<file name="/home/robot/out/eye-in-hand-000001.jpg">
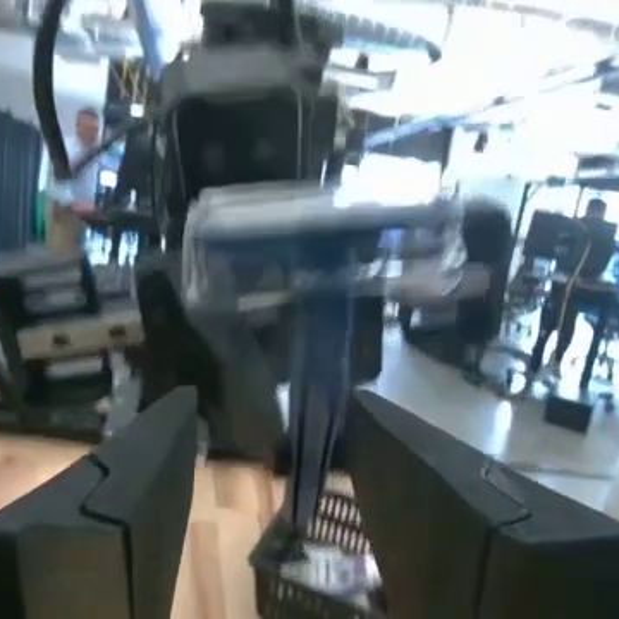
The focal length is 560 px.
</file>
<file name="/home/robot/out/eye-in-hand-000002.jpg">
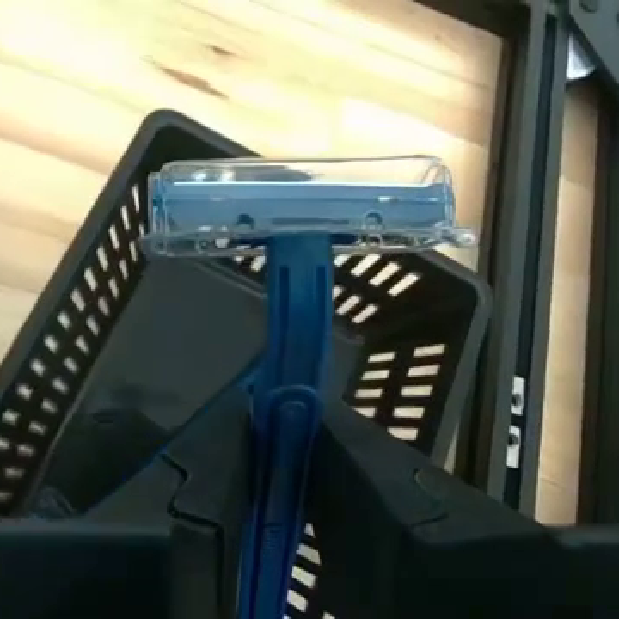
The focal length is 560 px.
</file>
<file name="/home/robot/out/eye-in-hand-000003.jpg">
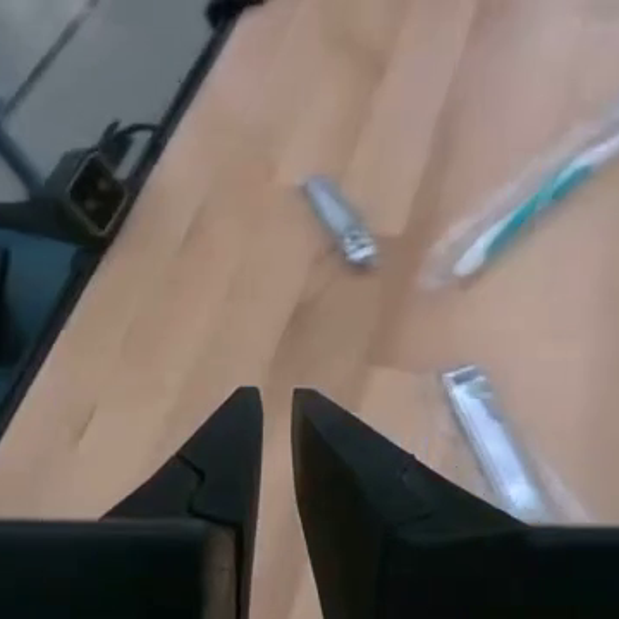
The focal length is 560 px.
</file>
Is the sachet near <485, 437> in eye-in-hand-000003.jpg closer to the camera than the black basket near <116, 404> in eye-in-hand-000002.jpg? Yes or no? No.
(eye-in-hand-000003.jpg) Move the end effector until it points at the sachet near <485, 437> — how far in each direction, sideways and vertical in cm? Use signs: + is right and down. (+9.4, +7.3)
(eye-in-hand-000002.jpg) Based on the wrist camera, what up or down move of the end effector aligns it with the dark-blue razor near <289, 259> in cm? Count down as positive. -3.6
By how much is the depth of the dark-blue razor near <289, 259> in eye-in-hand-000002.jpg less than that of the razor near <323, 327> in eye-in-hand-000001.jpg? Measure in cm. 2.6
